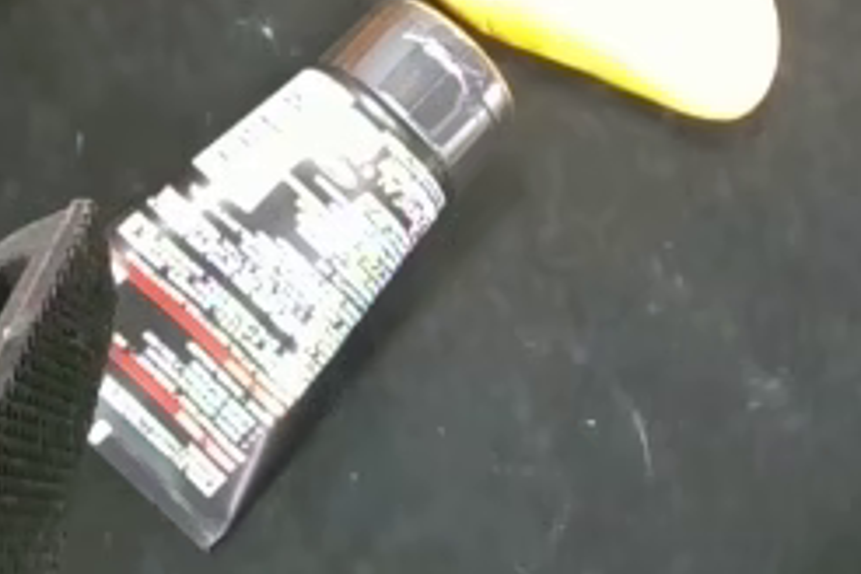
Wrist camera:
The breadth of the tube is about 5.3 cm.
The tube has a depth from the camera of 26.1 cm.
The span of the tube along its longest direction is 13.0 cm.
